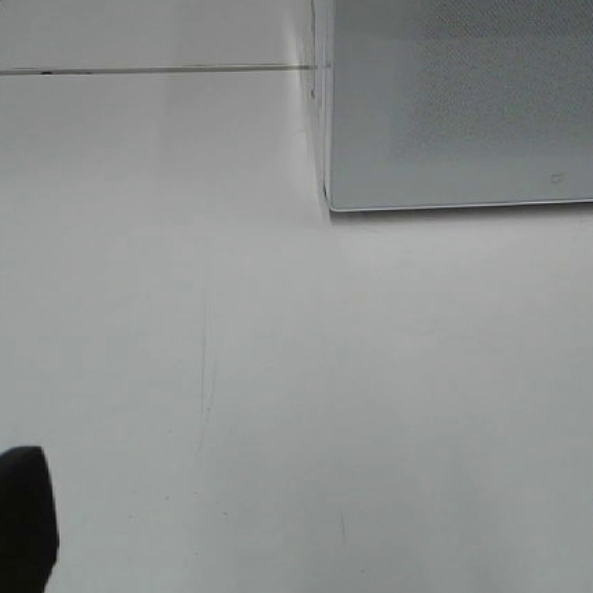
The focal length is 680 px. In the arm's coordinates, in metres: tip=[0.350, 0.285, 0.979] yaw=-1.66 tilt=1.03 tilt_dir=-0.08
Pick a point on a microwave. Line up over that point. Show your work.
Microwave: at (459, 100)
Spot straight below the gripper: below the picture
Gap right in the picture ~ 0.094 m
Gap up in the picture ~ 0.339 m
Picture right, in the arm's axes = (cos(yaw), sin(yaw)) = (cos(-1.66), sin(-1.66)) = (-0.089, -0.996)
Picture up, in the arm's axes = (-sin(yaw), cos(yaw)) = (0.996, -0.089)
Move = gap right * picture right + gap up * picture up = 0.094 * (-0.089, -0.996) + 0.339 * (0.996, -0.089) = (0.329, -0.124) m
Goal = tip + move = (0.350, 0.285) + (0.329, -0.124) = (0.679, 0.161) m
Length of the move = sqrt(0.329**2 + (-0.124)**2) = 0.352 m
Lined up already (within 0.02 m)? 0.352 >= 0.02, so no
